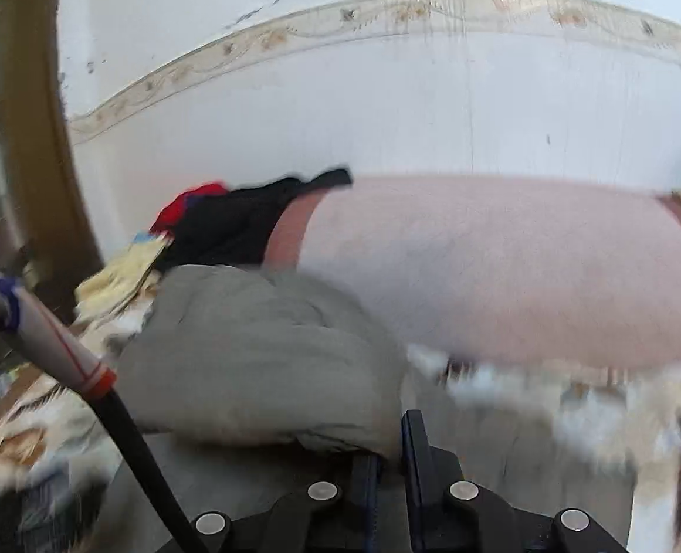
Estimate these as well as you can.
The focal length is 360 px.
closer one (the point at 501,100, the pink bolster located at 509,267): pink bolster located at 509,267
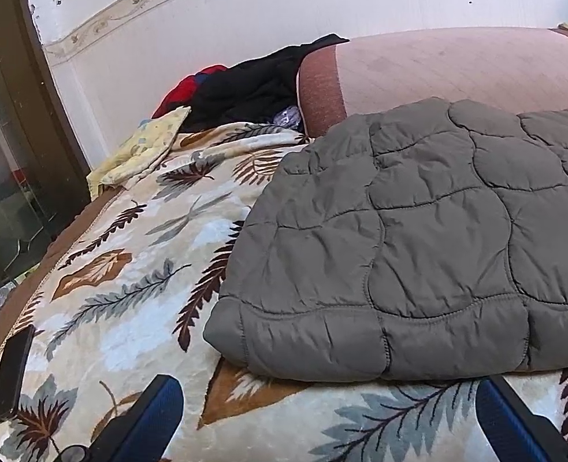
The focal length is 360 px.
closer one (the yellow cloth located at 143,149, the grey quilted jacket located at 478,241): grey quilted jacket
